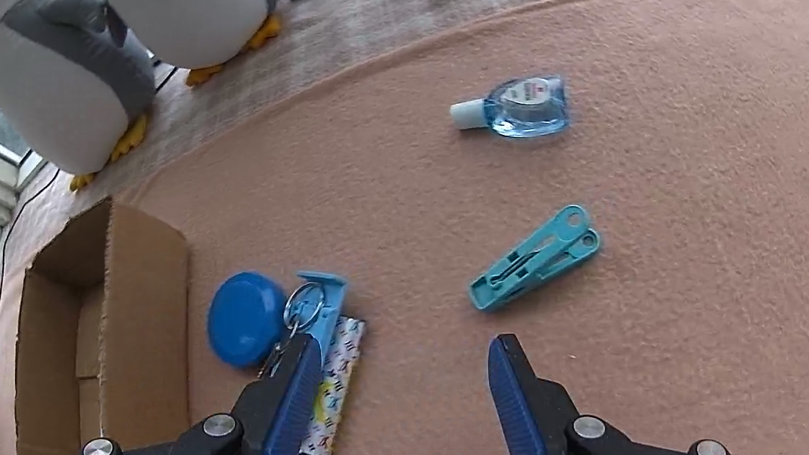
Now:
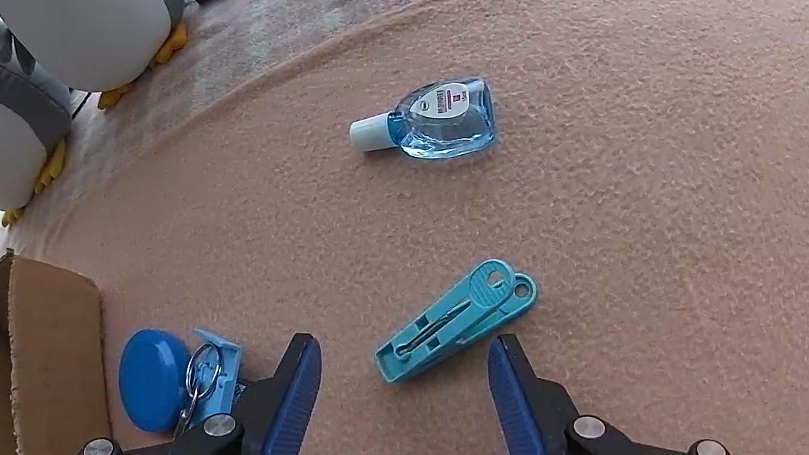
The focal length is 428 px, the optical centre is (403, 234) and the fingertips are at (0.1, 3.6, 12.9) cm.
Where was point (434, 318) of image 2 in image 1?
[523, 253]
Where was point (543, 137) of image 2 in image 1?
[604, 126]
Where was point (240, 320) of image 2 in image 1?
[340, 264]
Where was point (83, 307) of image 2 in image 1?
[173, 255]
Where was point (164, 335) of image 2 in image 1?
[261, 278]
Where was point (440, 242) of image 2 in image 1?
[522, 202]
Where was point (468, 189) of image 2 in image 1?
[546, 162]
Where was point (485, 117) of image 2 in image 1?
[561, 107]
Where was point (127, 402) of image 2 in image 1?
[215, 339]
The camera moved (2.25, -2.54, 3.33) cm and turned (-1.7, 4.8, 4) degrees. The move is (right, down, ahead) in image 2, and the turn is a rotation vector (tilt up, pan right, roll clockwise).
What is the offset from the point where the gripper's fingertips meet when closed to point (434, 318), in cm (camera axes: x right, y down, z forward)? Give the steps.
Same point in image 1: (523, 253)
Lens distortion: small
Without the rotation = (523, 253) rotated by (1.7, -4.8, -4) degrees = (486, 233)
Disparity in y = 233 − 318 = -85 px
Pixels from centre = 233 − 234 = -1 px
Depth = (focal length × move down − pixels from centre × move ahead) / disparity = (428 × (-2.54) − (-1) × 3.33) / (-85) = (-1087.12 − (-3.33)) / (-85) = -1083.79 / (-85) = 12.8 cm
Right of the camera = (x − centre x) × depth / focal length = (434 − 403) × 12.8 / 428 = 0.9 cm
Down from the camera = (y − centre y) × depth / focal length = (318 − 234) × 12.8 / 428 = 2.5 cm
From the fingertips = (right, down, depth) − fingertips = (0.9, 2.5, 12.8) − (0.1, 3.6, 12.9) = (0.8, -1.1, -0.1) cm
Would the fingertips close on that exact spot? maybe
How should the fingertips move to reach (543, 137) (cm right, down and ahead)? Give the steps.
Same point in image 1: (604, 126)
Lens distortion: too large to triangulate
Depth ≈ 15.0 cm
Right of the camera ≈ 5.2 cm
Down from the camera ≈ -3.6 cm
From the fingertips = (right, down, depth) − fingertips = (5.2, -3.6, 15.0) − (0.1, 3.6, 12.9) = (5.1, -7.2, 2.1) cm
Would the fingertips close on that exact spot? no
